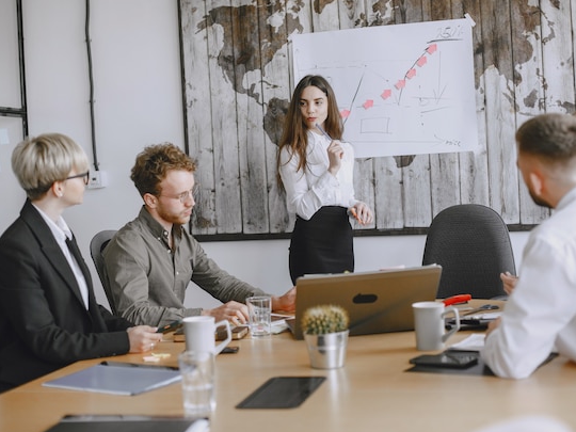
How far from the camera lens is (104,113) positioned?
427 cm

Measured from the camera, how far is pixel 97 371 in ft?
5.82

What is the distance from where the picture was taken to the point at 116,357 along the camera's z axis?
197 centimetres

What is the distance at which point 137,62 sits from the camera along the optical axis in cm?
421

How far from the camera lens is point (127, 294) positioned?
96.2 inches

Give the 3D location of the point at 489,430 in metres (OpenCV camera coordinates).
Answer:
(0.20, 0.21, 0.78)

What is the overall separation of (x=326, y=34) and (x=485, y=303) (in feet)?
6.16

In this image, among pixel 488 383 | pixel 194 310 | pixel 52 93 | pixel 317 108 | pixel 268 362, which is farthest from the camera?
pixel 52 93

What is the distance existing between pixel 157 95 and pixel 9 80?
887 mm

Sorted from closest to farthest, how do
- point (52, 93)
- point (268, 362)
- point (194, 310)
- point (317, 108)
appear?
point (268, 362), point (194, 310), point (317, 108), point (52, 93)

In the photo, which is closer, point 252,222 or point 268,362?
point 268,362

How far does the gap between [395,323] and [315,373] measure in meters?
0.49

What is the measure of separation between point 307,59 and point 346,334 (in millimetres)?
2443

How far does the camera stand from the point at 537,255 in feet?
5.05

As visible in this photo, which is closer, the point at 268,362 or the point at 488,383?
the point at 488,383

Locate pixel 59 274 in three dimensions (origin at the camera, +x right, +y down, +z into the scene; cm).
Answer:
(-62, 16, 212)

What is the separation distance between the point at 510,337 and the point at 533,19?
8.34 ft

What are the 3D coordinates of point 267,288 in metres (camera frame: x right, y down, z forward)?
(-0.11, 0.37, 4.04)

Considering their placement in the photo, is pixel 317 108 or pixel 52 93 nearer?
pixel 317 108

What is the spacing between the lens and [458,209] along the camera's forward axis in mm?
3245

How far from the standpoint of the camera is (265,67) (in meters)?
3.98

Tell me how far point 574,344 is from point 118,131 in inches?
123

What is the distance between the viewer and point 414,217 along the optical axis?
383cm
